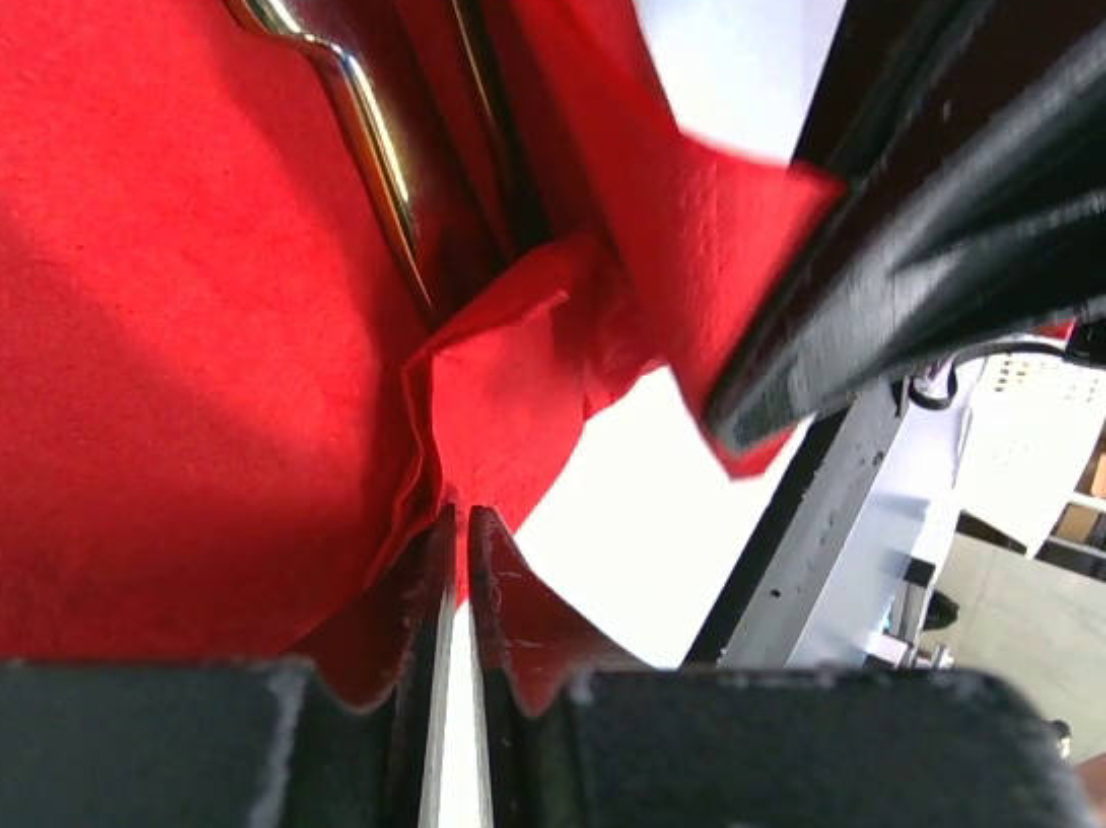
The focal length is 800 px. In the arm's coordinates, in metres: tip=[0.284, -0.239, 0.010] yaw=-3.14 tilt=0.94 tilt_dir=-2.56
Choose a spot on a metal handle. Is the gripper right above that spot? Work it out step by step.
Metal handle: at (339, 80)
Going straight down, the gripper lands at: (453, 524)
Gap right in the picture ≈ -0.025 m
Gap up in the picture ≈ 0.077 m
Picture right, in the arm's axes = (cos(yaw), sin(yaw)) = (cos(-3.14), sin(-3.14)) = (-1.000, -0.002)
Picture up, in the arm's axes = (-sin(yaw), cos(yaw)) = (0.002, -1.000)
Move = gap right × picture right + gap up × picture up = -0.025 × (-1.000, -0.002) + 0.077 × (0.002, -1.000) = (0.025, -0.077) m
Target = tip + move = (0.284, -0.239) + (0.025, -0.077) = (0.309, -0.316) m
Distance to move = √(0.025² + (-0.077)²) = 0.081 m
Lined up (within 0.02 m)? 0.081 ≥ 0.02, so no
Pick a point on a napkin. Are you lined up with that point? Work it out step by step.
Napkin: at (74, 303)
Going straight down, the gripper lands at: (453, 524)
Gap right in the picture ≈ -0.061 m
Gap up in the picture ≈ 0.056 m
Picture right, in the arm's axes = (cos(yaw), sin(yaw)) = (cos(-3.14), sin(-3.14)) = (-1.000, -0.002)
Picture up, in the arm's axes = (-sin(yaw), cos(yaw)) = (0.002, -1.000)
Move = gap right × picture right + gap up × picture up = -0.061 × (-1.000, -0.002) + 0.056 × (0.002, -1.000) = (0.061, -0.056) m
Target = tip + move = (0.284, -0.239) + (0.061, -0.056) = (0.345, -0.295) m
Distance to move = √(0.061² + (-0.056)²) = 0.083 m
Lined up (within 0.02 m)? 0.083 ≥ 0.02, so no
